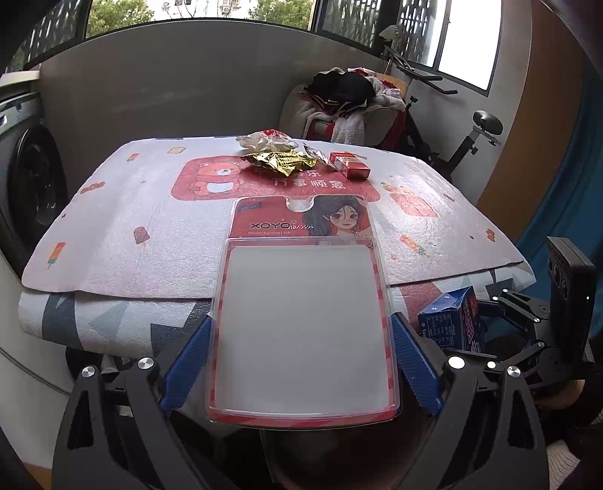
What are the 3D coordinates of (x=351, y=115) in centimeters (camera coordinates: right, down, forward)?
(25.3, -65.9, 97.5)

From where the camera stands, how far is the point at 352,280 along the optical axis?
13.3cm

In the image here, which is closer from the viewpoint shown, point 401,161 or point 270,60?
point 401,161

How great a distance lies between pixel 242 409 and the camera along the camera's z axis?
0.299 ft

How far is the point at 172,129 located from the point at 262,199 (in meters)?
1.16

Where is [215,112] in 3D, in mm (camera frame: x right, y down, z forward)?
(-455, -745, 1027)

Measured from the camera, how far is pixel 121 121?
0.73 meters

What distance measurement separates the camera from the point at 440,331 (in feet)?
0.53

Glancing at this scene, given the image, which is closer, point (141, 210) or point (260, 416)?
point (260, 416)

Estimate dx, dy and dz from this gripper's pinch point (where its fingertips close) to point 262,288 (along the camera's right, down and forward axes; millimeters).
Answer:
(-21, -13, 0)

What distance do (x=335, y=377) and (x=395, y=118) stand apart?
1.34 m

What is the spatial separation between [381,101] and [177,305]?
1239 millimetres

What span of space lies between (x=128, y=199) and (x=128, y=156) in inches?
9.02

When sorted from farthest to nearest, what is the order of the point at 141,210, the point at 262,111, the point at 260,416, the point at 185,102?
the point at 262,111 > the point at 185,102 > the point at 141,210 > the point at 260,416

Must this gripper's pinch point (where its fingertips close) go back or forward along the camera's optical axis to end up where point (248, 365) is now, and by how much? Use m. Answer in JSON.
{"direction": "back", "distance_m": 0.026}

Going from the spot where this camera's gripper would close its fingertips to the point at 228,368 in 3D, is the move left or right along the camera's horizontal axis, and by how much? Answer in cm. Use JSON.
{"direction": "left", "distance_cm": 3.6}

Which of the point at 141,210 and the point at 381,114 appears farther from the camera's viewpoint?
the point at 381,114

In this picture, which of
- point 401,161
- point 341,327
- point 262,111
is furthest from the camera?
point 262,111

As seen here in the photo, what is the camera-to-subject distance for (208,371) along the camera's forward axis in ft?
0.33

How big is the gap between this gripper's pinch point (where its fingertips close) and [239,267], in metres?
0.04

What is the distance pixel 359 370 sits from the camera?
104 millimetres

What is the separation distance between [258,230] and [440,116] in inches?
69.98

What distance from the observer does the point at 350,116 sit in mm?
979

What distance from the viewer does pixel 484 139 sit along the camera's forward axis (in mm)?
1008

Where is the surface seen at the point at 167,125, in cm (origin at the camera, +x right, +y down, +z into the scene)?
(-67.7, -63.8, 91.3)

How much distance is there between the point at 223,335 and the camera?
11.3cm

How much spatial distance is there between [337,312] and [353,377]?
0.04 meters
